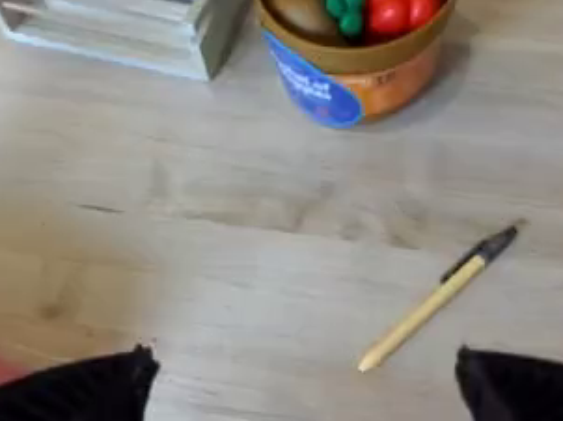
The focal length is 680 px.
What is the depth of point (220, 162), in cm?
51.3
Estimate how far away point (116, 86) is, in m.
0.55
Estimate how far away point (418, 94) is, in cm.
52.0
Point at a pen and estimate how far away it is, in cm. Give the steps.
Location: (437, 298)
Edge pixels: (363, 371), (514, 222)
Size in the image = √((514 − 363)² + (371 − 222)²) = 212 px
Real size ≈ 14.8 cm
Depth = focal length × real size / size in the image = 680 × 14.8 / 212 = 47.5 cm
